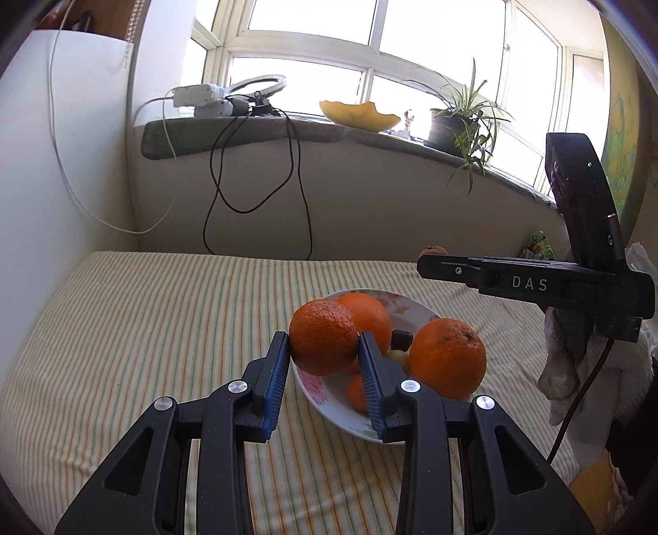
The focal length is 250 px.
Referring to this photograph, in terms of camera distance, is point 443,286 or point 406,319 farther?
point 443,286

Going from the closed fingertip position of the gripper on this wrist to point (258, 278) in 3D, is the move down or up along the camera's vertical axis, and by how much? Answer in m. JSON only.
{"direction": "up", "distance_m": 0.029}

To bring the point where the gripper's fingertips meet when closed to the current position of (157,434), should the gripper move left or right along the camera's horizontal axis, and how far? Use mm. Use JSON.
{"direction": "left", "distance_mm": 46}

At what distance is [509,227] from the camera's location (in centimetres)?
63.6

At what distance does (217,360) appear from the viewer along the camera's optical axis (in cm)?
21.1

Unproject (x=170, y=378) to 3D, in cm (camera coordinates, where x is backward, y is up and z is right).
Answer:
(-18.3, -9.4, -13.8)

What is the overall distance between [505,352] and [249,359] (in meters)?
0.32

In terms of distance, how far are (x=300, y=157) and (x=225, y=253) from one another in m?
0.27

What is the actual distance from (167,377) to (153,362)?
2.4cm

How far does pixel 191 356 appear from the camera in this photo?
20.8 cm

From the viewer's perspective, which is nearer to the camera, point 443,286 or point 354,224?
point 443,286

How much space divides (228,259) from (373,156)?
13.78 inches

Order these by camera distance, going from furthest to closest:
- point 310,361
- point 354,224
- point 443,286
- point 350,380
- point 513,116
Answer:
point 513,116
point 354,224
point 443,286
point 350,380
point 310,361

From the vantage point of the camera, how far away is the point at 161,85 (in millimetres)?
393

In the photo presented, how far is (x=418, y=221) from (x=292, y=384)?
1.663 ft

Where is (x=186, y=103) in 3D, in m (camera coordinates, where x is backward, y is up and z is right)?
(-0.385, 0.359, -0.291)

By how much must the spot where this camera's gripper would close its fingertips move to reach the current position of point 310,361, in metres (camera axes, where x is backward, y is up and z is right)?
(0.027, -0.002, -0.005)

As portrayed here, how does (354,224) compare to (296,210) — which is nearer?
(296,210)

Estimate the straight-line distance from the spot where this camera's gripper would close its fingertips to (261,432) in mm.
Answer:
72

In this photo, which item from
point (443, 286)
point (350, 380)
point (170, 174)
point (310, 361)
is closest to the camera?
point (310, 361)

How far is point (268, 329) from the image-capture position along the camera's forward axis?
10.06 inches

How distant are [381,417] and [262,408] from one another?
3.6 cm

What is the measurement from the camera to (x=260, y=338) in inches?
9.62

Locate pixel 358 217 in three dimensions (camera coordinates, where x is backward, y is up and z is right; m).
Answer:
(-0.553, 0.124, 0.077)

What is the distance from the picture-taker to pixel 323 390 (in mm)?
183

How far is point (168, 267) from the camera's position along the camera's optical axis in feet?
0.99

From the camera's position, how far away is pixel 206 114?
1.351ft
